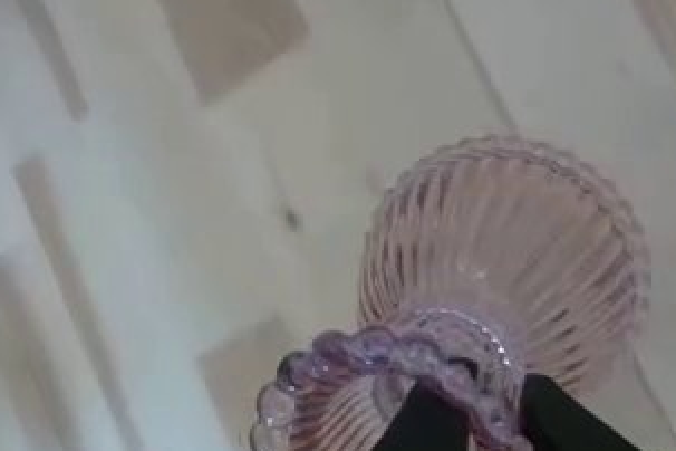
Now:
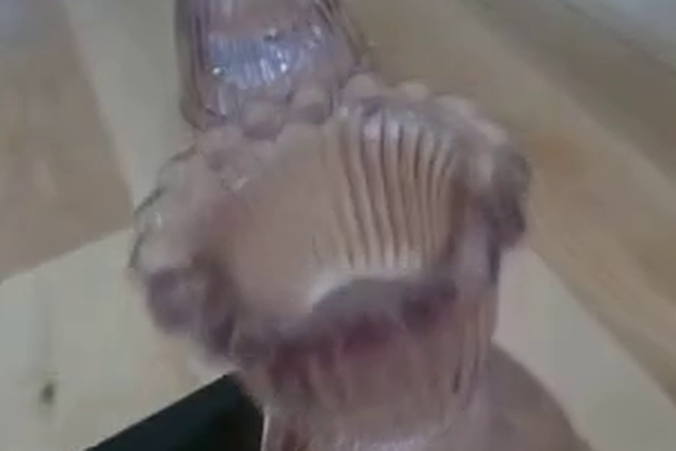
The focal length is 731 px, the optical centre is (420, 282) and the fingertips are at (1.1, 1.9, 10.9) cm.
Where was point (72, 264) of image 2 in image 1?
[269, 86]
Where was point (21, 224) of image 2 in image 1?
[206, 24]
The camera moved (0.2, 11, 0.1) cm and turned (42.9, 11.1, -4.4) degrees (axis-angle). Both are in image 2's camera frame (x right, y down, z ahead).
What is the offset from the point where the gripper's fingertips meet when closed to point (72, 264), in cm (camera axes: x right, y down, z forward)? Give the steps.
In image 1: (269, 86)
Lens distortion: small
With the camera's turn undone = (269, 86) rotated by (-42.9, -11.1, 4.4) degrees = (80, 656)
Disparity in y = 656 - 264 = 392 px
Pixels from centre = 656 - 282 = 374 px
Depth = (focal length * move down - pixels from centre * move ahead) / disparity = (731 * 11 - 374 * 0.1) / 392 = (8041 - 37.4) / 392 = 8003.6 / 392 = 20.4 cm
Right of the camera = (x - centre x) * depth / focal length = (72 - 420) * 20.4 / 731 = -9.7 cm
Down from the camera = (y - centre y) * depth / focal length = (264 - 282) * 20.4 / 731 = -0.5 cm
Offset = (right, down, depth) - fingertips = (-9.7, -0.5, 20.4) - (1.1, 1.9, 10.9) = (-10.8, -2.4, 9.5) cm
Would closing now pinch that exact spot? no
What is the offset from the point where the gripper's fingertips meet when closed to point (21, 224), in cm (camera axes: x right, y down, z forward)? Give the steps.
In image 1: (206, 24)
Lens distortion: small
With the camera's turn undone = (206, 24) rotated by (-42.9, -11.1, 4.4) degrees = (29, 578)
Disparity in y = 578 - 224 = 354 px
Pixels from centre = 578 - 282 = 296 px
Depth = (focal length * move down - pixels from centre * move ahead) / disparity = (731 * 11 - 296 * 0.1) / 354 = (8041 - 29.6) / 354 = 8011.4 / 354 = 22.6 cm
Right of the camera = (x - centre x) * depth / focal length = (21 - 420) * 22.6 / 731 = -12.3 cm
Down from the camera = (y - centre y) * depth / focal length = (224 - 282) * 22.6 / 731 = -1.8 cm
Offset = (right, down, depth) - fingertips = (-12.3, -1.8, 22.6) - (1.1, 1.9, 10.9) = (-13.4, -3.7, 11.7) cm
Would closing now pinch that exact spot? no
